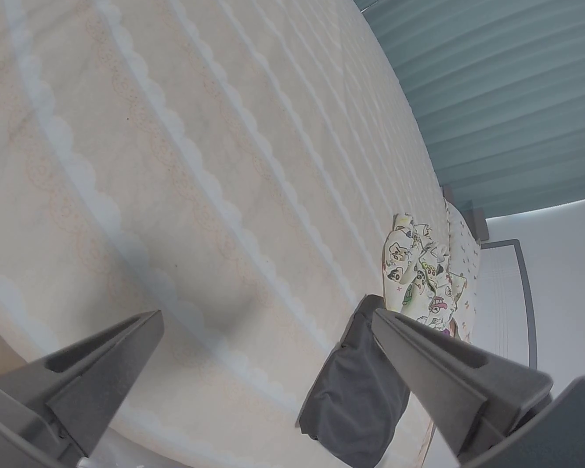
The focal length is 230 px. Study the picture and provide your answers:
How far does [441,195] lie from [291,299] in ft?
4.29

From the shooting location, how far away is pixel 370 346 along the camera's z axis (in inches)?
11.45

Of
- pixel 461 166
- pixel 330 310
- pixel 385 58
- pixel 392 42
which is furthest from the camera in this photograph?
pixel 461 166

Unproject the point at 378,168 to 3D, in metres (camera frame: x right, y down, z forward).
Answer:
(0.176, -0.127, 0.439)

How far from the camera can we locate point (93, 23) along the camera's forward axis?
8.5 centimetres

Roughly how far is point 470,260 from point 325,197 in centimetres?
128.0

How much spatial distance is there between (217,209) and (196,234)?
0.03 meters

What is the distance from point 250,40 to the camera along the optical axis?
20.9 cm

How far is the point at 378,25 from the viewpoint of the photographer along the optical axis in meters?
1.01

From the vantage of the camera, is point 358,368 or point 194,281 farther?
point 358,368

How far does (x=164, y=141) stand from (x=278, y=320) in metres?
0.17

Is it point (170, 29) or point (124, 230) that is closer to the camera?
point (124, 230)

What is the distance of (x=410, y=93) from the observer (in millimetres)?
1221

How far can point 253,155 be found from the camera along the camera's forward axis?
199 millimetres

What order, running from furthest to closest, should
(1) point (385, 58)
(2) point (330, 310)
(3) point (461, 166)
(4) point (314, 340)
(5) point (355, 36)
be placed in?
(3) point (461, 166), (1) point (385, 58), (5) point (355, 36), (2) point (330, 310), (4) point (314, 340)

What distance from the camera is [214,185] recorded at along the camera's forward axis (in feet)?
0.54

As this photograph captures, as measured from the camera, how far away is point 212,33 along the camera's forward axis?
0.556 feet

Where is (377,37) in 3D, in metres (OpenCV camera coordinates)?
(0.570, -1.175, 1.064)

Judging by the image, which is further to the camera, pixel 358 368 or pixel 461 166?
pixel 461 166

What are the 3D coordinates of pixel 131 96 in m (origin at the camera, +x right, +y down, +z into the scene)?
(-0.111, -0.094, 0.116)

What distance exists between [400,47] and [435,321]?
1.49 meters

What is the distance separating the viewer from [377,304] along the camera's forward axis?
31.6 cm

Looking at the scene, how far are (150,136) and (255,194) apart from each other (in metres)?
0.10
